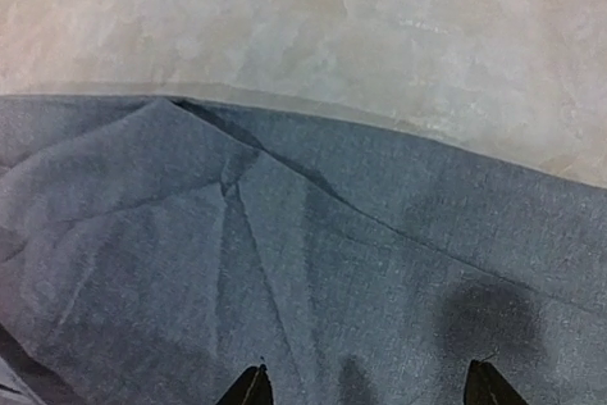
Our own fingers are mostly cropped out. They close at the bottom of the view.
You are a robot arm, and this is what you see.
end effector to the grey cloth near 151,246 axial: 9.0 centimeters
sideways offset of the grey cloth near 151,246 from fingertips: 10.0 centimeters to the left
